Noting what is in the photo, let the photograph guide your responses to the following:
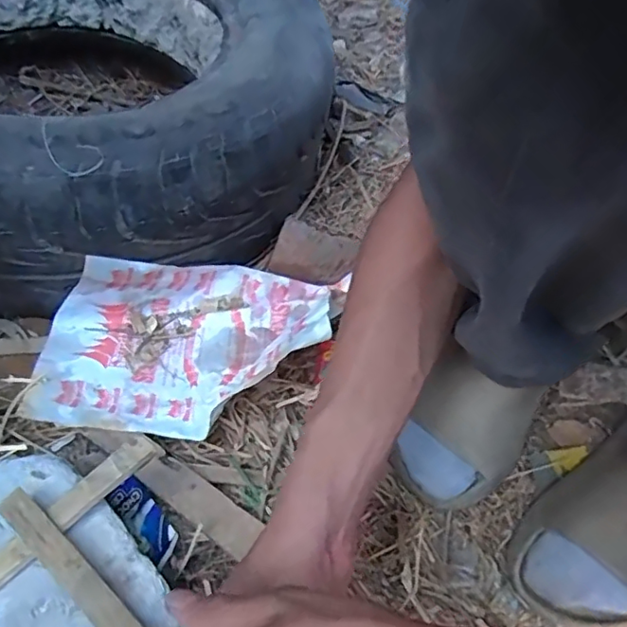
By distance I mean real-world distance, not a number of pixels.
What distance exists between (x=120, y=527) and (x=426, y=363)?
232 millimetres

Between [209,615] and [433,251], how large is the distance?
9.68 inches

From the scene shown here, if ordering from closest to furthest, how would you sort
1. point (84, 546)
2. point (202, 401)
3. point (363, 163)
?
point (84, 546), point (202, 401), point (363, 163)

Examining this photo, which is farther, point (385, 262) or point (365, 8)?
point (365, 8)

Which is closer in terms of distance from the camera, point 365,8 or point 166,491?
point 166,491

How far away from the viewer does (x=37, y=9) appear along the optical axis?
741 mm

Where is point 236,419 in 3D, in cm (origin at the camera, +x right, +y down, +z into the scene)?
(-7.3, 9.7, 51.5)

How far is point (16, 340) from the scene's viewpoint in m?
0.508

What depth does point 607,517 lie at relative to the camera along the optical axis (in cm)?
45.6

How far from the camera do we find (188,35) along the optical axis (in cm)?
72.1

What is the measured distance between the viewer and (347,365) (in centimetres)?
35.4

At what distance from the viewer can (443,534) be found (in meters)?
0.477

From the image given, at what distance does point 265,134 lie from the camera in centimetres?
51.6

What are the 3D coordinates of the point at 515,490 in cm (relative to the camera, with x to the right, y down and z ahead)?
(16.9, 15.1, 50.5)

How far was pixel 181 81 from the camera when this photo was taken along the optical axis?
0.899 m

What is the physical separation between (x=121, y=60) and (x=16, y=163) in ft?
1.897

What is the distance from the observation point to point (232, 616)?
239 mm

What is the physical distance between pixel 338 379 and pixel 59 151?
0.935 feet

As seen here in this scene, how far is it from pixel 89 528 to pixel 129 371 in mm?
176

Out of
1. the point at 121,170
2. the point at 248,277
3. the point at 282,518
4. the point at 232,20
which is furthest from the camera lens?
the point at 232,20

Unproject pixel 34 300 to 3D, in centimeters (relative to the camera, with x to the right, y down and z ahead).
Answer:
(-26.4, -1.2, 50.9)

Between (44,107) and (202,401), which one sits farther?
(44,107)
